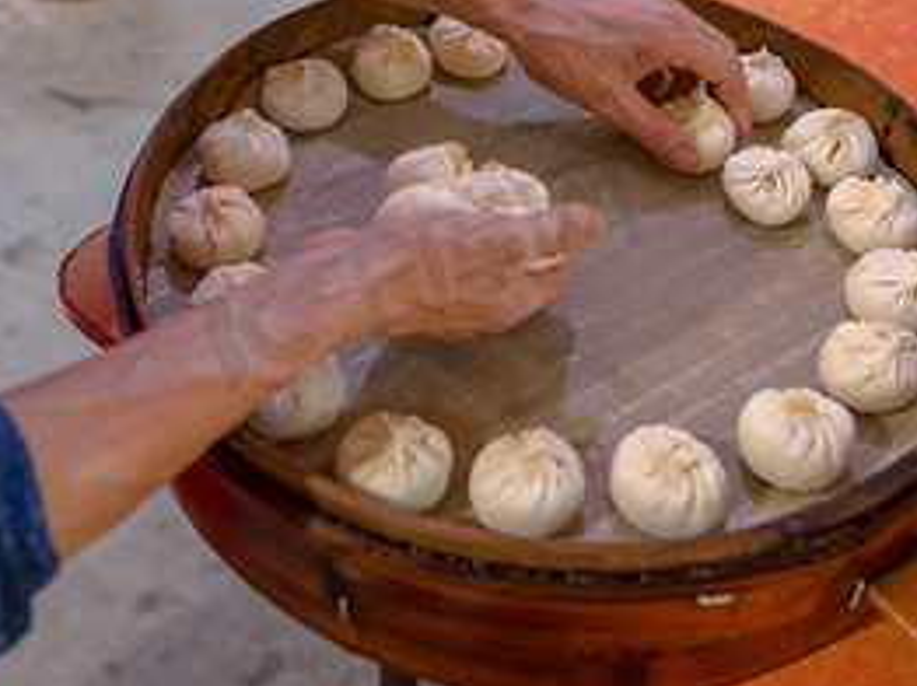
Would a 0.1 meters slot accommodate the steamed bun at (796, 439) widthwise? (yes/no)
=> yes
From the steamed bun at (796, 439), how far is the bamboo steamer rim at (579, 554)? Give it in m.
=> around 0.189 meters
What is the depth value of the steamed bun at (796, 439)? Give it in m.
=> around 1.052 meters
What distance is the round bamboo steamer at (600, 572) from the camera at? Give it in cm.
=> around 96.6 centimeters
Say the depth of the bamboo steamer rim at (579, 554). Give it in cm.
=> around 95.8 centimeters
